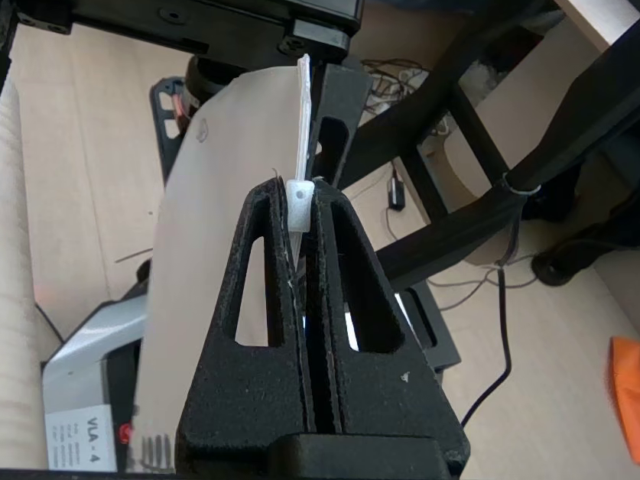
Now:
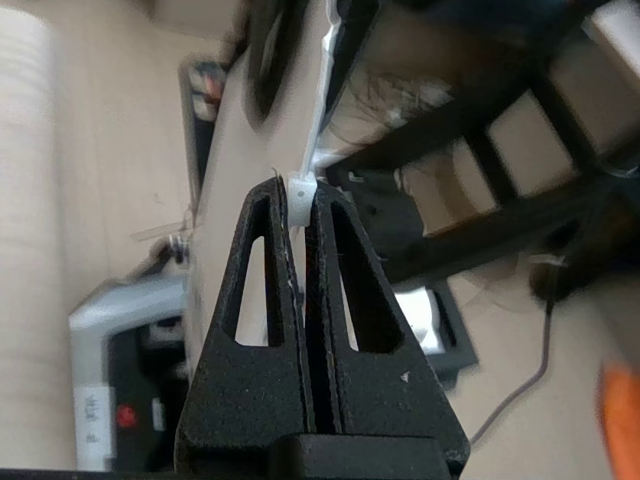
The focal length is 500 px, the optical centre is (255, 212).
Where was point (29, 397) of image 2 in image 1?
out of view
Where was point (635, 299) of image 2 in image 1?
[639, 272]
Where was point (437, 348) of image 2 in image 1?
hidden
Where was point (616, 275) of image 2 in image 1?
[616, 250]
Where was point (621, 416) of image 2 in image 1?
[632, 390]
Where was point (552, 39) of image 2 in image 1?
[464, 61]
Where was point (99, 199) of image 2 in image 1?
[93, 219]
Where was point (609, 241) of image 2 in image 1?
[606, 217]
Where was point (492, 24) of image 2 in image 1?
[474, 9]
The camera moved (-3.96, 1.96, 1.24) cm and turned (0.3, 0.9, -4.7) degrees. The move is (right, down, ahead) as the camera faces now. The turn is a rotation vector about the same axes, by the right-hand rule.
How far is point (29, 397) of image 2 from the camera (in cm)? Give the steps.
Same point in image 1: out of view, so can't triangulate
Depth by eye ≈ 25.4 cm
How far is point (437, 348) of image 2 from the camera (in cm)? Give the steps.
Same point in image 1: hidden, so can't triangulate
Depth by eye ≈ 54.3 cm
